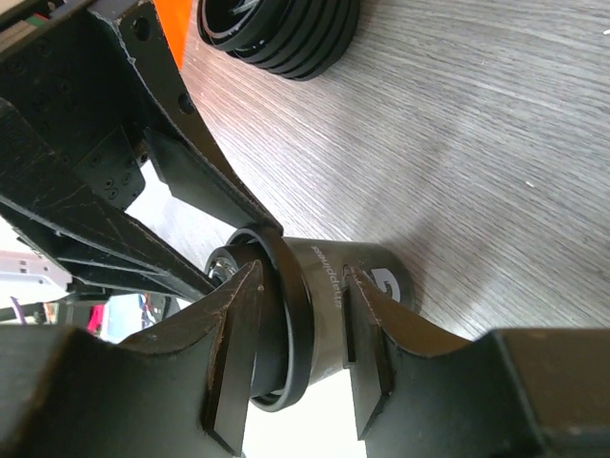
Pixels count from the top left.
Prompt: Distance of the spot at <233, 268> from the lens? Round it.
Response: Looks like 17 cm.

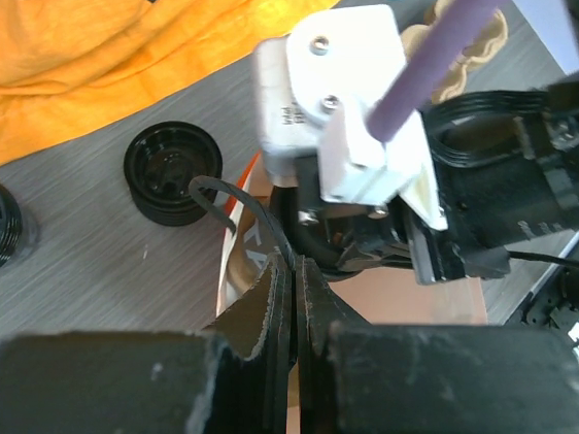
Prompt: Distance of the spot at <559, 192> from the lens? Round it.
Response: Looks like 14 cm.

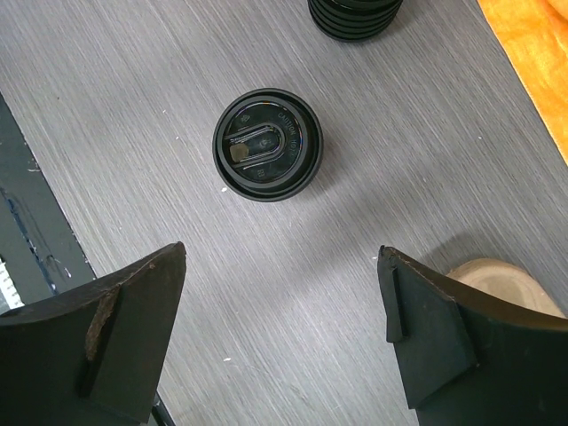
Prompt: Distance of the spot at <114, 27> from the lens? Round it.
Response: Looks like 40 cm.

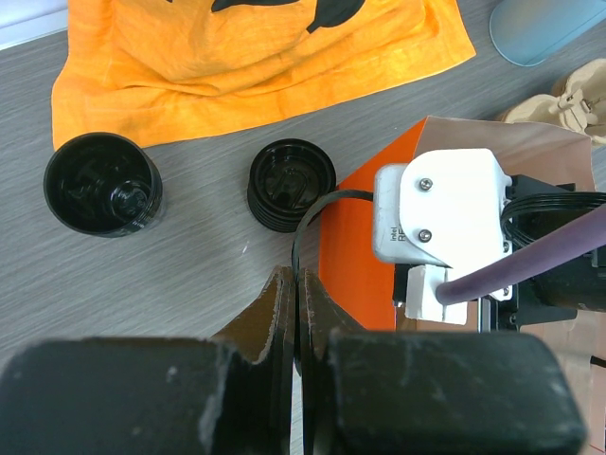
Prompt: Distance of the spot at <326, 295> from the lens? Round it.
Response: Looks like 11 cm.

